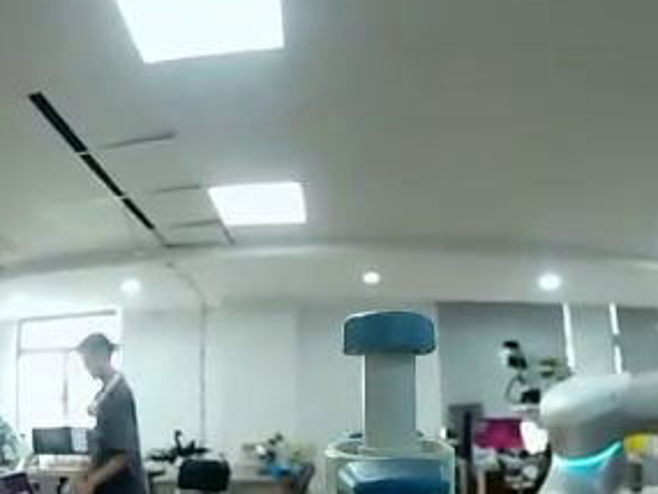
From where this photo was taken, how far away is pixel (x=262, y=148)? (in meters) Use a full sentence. Pixel (x=262, y=148) has a depth from the camera of 2.671 meters.
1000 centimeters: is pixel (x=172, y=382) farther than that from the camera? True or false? false
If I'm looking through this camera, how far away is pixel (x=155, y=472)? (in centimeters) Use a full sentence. In this image, the depth of pixel (x=155, y=472) is roughly 381.9 centimeters.
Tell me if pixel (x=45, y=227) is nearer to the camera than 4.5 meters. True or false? true
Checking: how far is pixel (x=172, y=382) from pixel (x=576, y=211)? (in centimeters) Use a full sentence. The direct distance between pixel (x=172, y=382) and pixel (x=576, y=211) works out to 431.4 centimeters.
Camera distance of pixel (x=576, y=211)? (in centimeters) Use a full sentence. Pixel (x=576, y=211) appears at a camera distance of 333.7 centimeters.
